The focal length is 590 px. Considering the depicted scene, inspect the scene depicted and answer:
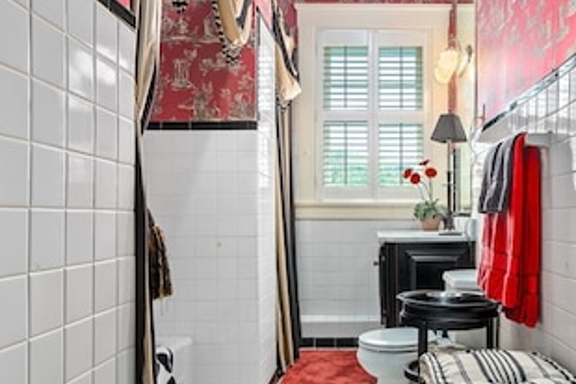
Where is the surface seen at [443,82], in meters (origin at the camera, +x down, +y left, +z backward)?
(-0.84, -1.20, -4.41)

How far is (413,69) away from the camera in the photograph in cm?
460

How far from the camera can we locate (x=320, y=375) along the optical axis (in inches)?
146

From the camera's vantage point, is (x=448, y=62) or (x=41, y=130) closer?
(x=41, y=130)

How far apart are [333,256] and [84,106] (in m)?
3.36

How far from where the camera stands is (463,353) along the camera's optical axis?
1.94 m

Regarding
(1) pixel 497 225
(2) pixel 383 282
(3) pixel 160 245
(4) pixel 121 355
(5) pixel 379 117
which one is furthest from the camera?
(5) pixel 379 117

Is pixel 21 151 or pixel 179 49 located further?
pixel 179 49

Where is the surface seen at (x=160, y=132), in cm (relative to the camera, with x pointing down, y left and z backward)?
(-31, 64, -322)

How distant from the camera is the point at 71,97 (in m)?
1.28

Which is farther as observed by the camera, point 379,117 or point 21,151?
point 379,117

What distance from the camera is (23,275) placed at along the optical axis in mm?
1103

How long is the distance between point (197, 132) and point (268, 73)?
0.61 m

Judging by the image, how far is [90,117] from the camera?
1.35 meters

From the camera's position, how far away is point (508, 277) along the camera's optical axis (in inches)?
81.2

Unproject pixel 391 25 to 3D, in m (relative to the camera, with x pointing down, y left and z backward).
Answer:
(-1.31, -0.82, -4.57)

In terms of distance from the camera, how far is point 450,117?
12.8 ft

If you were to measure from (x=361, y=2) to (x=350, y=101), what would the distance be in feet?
2.54

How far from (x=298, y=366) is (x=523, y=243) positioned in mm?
2301

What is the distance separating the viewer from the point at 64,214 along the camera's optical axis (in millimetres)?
1238

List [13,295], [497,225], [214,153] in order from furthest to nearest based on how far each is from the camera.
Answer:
[214,153]
[497,225]
[13,295]

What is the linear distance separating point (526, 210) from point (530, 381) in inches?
25.7

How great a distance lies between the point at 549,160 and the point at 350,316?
109 inches
